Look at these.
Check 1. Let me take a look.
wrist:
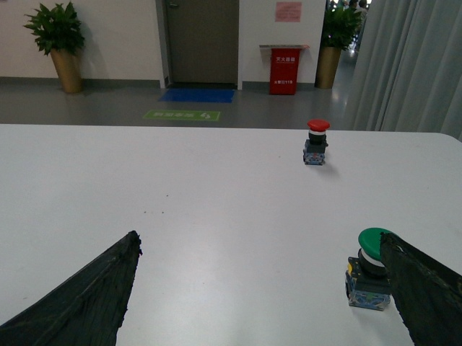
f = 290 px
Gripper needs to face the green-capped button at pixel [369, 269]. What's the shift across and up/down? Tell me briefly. I'd say 4.4 in to the right and 4.9 in down.
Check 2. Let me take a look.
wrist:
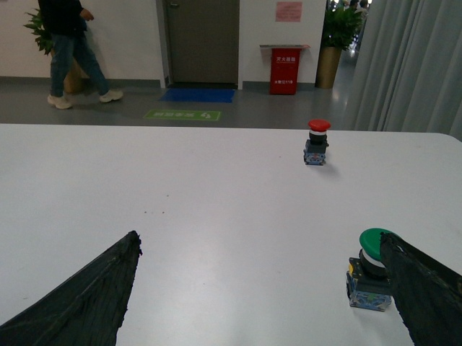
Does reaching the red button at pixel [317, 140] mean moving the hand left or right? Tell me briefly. I'd say right.
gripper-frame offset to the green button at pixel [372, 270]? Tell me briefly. 4.4 in to the right, 4.9 in down and 3.8 in forward.
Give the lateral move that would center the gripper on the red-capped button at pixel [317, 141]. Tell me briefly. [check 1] Looks like 5.4 in to the right.
